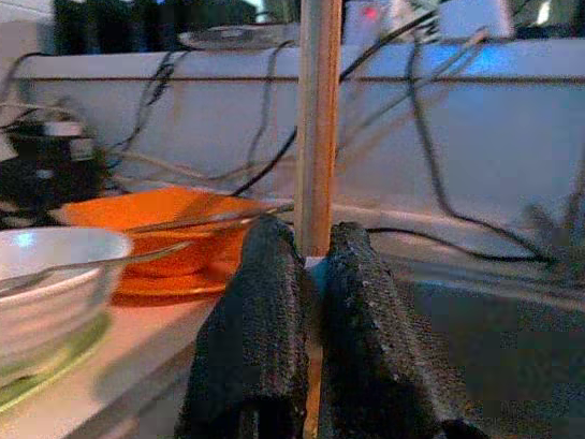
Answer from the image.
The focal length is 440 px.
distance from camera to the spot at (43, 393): 0.251 metres
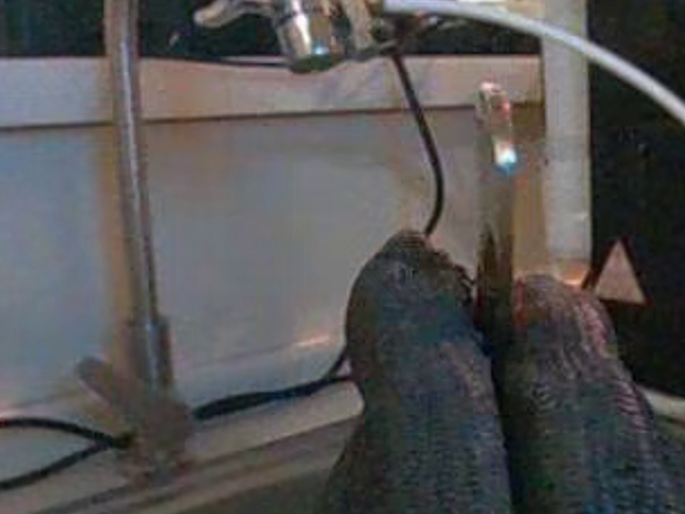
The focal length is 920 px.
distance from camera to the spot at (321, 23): 0.357 metres
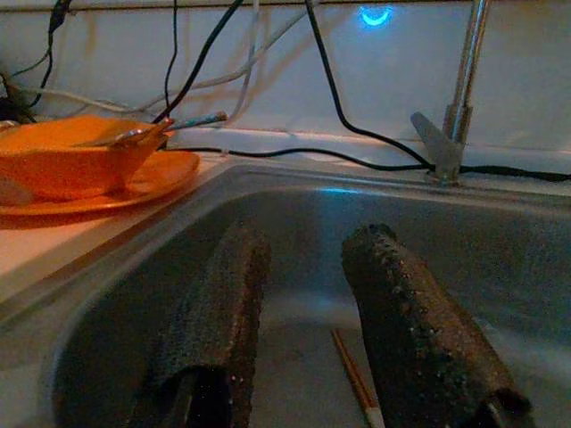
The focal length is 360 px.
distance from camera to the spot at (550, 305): 0.371 metres
